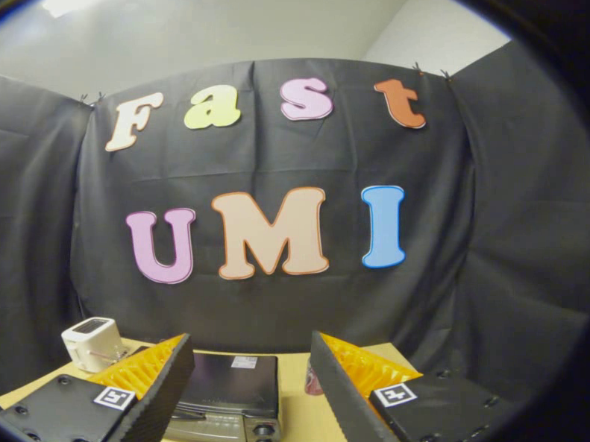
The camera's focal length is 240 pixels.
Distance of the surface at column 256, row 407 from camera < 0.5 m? Yes.
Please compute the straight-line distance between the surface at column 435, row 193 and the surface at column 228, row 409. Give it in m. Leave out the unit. 0.931
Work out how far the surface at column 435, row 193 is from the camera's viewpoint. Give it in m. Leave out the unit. 0.788
